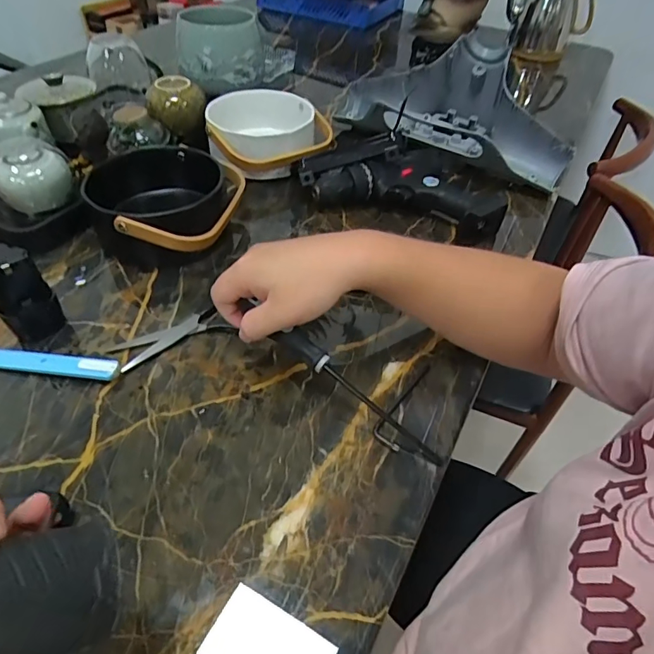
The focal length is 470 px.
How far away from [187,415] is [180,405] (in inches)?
0.47

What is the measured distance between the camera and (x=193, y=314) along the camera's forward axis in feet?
1.539

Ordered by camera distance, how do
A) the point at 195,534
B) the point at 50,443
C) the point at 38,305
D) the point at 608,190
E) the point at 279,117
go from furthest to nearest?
the point at 608,190 > the point at 279,117 > the point at 38,305 > the point at 50,443 > the point at 195,534

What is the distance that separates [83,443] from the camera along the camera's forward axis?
37.2 centimetres

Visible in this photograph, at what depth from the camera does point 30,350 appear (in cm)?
42.4

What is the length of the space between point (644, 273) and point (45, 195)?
23.05 inches

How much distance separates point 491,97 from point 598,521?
70.3cm

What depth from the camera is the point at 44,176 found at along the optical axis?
517mm

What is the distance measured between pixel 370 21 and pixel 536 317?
1.161 m

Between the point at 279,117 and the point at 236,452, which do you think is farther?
the point at 279,117

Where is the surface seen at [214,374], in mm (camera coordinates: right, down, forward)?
(-102, 43, 423)

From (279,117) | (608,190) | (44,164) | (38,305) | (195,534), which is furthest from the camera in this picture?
(608,190)

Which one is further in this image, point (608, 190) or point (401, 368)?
point (608, 190)

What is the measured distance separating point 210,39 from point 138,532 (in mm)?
702

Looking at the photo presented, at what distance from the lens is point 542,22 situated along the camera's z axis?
1.139 meters

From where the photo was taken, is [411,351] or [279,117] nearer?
[411,351]

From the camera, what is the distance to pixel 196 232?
1.586 feet

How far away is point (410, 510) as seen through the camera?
346 mm

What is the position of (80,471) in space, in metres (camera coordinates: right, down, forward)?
(-0.187, 0.110, 0.355)

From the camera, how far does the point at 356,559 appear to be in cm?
32.2

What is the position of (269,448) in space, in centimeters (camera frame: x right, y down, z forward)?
(-4.7, 9.7, 37.5)

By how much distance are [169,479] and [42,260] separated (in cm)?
31.9

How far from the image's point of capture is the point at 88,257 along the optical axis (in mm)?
538
